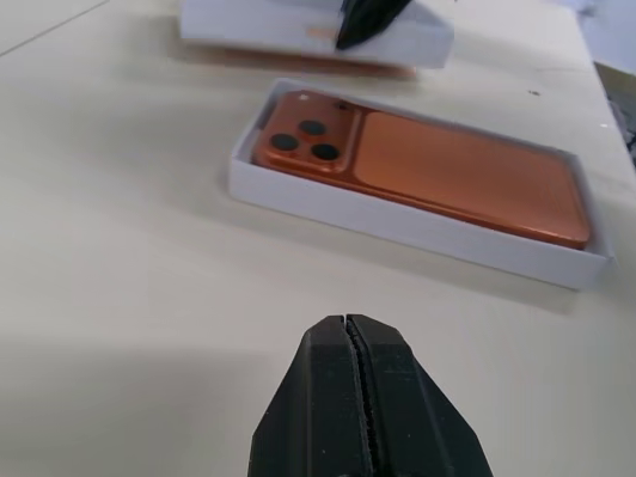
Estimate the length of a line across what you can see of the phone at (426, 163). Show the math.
Actual span ≈ 15.7 cm
Edges: (268, 121), (582, 206)
Span in the image = √((582 − 268)² + (206 − 121)²) = 325 px
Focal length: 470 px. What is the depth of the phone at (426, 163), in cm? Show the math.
Depth = focal length × actual span / span in the image = 470 × 15.7 / 325 = 22.7 cm
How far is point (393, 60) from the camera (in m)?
0.316
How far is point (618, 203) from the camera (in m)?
0.268
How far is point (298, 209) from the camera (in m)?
0.210
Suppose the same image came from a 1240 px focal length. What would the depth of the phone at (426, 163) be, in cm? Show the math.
Depth = focal length × actual span / span in the image = 1240 × 15.7 / 325 = 59.9 cm
